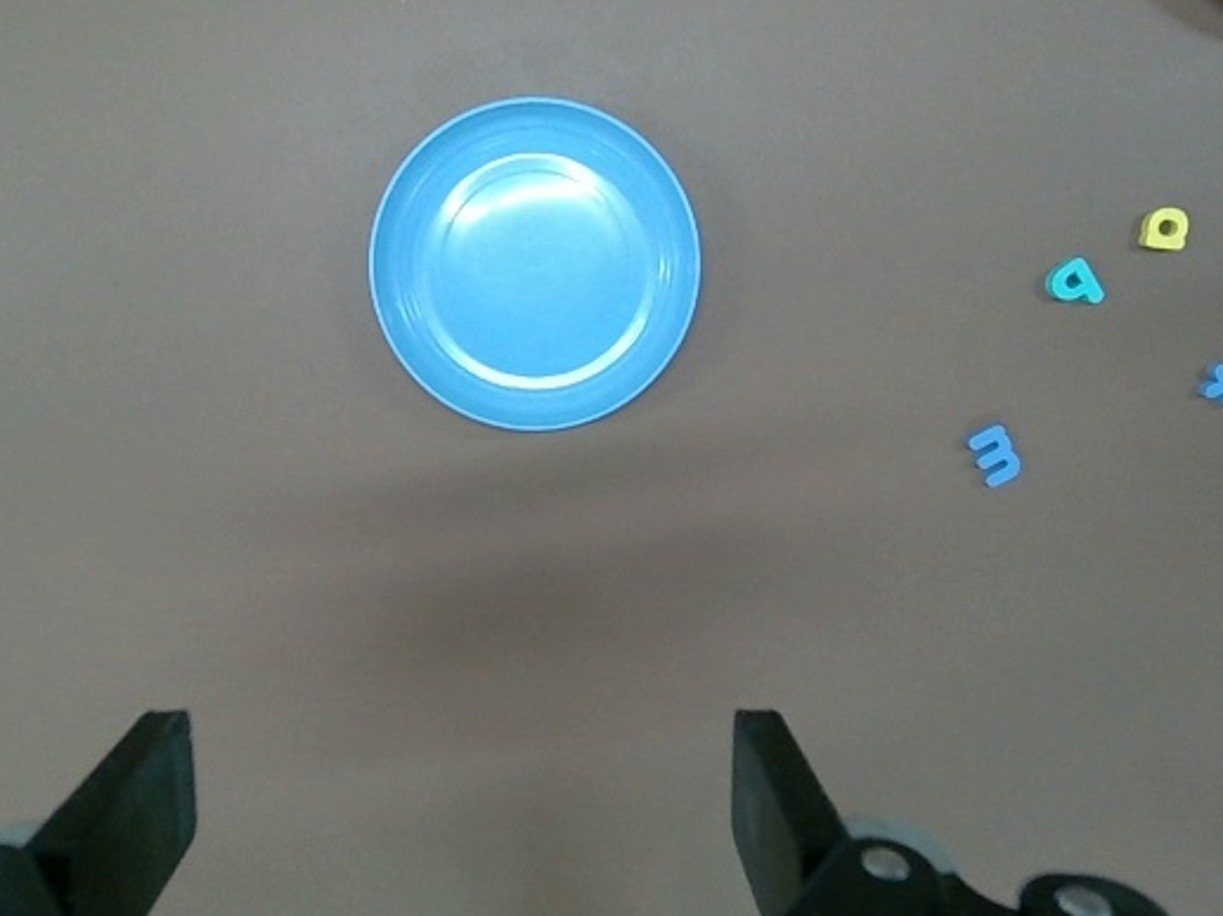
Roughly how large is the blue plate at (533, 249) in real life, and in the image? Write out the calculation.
True span ~ 19.7 cm
Edges: (534, 98), (534, 429)
Apparent span = 429 - 98 = 331 px
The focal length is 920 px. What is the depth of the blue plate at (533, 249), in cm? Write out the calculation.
Depth = focal length * true span / apparent span = 920 * 19.7 / 331 = 54.8 cm
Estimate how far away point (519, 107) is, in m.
0.537
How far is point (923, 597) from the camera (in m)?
0.595
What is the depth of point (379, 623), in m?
0.603
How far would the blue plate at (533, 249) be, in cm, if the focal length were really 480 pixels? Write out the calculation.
Depth = focal length * true span / apparent span = 480 * 19.7 / 331 = 28.6 cm
